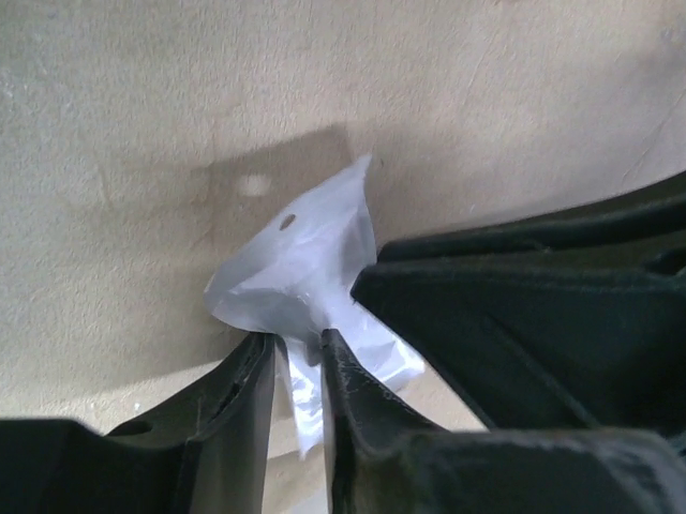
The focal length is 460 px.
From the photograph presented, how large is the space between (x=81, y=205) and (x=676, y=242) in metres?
0.134

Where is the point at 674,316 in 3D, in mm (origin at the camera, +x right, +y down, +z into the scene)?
(64, 12, 92)

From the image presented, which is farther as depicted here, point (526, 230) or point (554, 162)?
point (554, 162)

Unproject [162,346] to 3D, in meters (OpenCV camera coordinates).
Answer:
(-0.055, 0.027, 0.137)

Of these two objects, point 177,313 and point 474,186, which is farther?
point 474,186

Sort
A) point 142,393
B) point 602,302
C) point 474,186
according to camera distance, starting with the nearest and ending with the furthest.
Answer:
1. point 602,302
2. point 142,393
3. point 474,186

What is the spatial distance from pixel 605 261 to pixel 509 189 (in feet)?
0.255

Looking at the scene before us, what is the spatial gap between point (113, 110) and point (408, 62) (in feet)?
0.271

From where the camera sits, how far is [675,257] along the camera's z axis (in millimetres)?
89

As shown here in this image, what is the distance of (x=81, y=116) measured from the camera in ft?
0.350

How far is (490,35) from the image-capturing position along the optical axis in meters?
0.144

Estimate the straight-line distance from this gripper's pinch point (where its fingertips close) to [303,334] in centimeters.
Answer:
0.3

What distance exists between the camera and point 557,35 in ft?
0.505

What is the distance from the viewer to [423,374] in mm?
189

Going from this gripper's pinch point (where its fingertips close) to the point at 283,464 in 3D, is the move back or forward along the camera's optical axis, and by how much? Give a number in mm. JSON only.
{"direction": "forward", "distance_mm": 29}

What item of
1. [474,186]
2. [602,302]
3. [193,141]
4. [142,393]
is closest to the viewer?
[602,302]

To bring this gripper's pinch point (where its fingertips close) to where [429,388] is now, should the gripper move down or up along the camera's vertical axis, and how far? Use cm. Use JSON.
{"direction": "down", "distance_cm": 2.8}

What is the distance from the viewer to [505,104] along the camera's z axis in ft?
0.510

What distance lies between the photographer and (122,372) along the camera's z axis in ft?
0.443

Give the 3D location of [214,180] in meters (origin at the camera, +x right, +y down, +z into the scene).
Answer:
(-0.035, -0.021, 0.125)

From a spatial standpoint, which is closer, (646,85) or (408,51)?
(408,51)

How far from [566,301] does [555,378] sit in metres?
0.021

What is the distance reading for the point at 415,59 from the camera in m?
0.136

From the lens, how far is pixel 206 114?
118mm

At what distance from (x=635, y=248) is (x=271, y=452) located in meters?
0.138

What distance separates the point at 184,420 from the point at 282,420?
0.099 meters

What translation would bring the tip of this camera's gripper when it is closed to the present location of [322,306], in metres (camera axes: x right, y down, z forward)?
(0.008, -0.010, 0.002)
